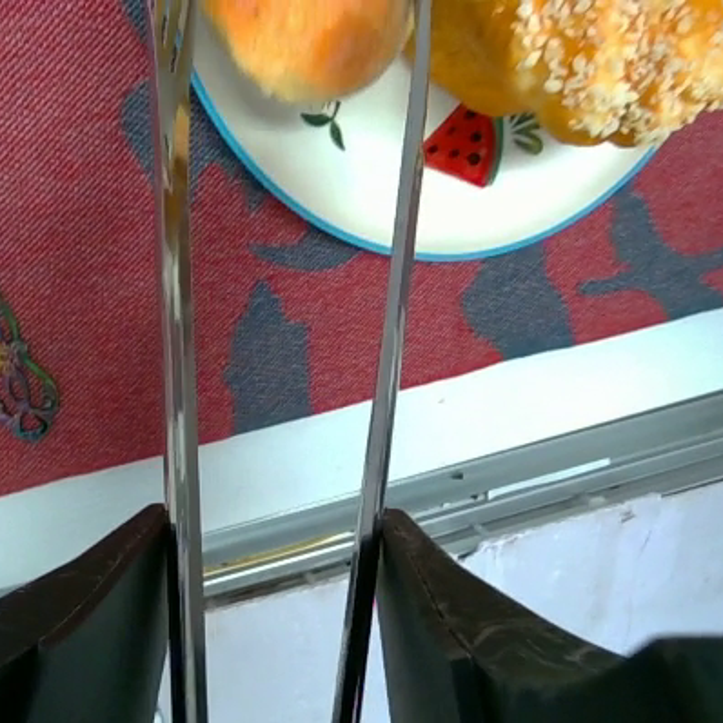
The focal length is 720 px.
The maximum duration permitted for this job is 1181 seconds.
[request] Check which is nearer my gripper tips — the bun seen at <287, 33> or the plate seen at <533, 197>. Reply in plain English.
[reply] Comparing distances from the fingertips to the bun seen at <287, 33> and to the plate seen at <533, 197>, the shorter one belongs to the bun.
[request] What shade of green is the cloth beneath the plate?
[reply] The cloth is red and blue-grey, not green.
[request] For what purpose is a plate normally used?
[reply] Holding or serving food.
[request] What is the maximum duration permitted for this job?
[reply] The maximum duration permitted for this job is 1181 seconds.
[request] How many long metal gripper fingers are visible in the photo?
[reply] Two.
